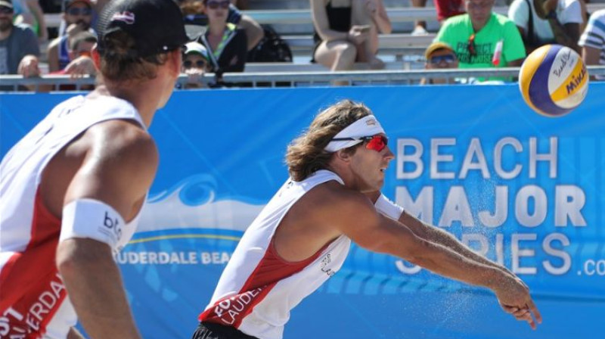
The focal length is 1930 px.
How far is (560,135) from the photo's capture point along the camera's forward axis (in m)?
12.4

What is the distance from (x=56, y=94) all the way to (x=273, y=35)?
4.19m

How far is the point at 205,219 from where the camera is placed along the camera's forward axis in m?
13.1

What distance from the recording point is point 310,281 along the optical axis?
7824 mm

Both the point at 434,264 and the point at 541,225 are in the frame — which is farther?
the point at 541,225

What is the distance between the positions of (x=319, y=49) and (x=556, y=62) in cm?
429

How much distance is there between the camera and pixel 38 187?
433 centimetres

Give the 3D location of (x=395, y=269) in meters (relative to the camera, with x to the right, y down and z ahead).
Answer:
(0.61, 0.66, 12.74)

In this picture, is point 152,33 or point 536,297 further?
point 536,297

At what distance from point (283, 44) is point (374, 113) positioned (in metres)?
4.68

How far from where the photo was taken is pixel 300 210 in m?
7.75

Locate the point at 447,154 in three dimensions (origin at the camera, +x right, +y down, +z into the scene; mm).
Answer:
(944, -96, 12586)

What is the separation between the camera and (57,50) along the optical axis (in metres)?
16.5

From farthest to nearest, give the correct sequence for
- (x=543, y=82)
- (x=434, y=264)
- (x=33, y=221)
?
(x=543, y=82)
(x=434, y=264)
(x=33, y=221)

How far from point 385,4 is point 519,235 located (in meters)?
7.89

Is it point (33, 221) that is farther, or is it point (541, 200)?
point (541, 200)

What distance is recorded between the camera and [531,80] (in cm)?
1183

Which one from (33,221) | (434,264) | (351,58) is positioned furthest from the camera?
(351,58)

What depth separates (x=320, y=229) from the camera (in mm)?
7699

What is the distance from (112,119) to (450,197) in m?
8.31

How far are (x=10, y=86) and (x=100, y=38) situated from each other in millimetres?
10128

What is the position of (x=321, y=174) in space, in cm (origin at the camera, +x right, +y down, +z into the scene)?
(8, 2, 799)

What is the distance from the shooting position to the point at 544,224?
12.4 metres
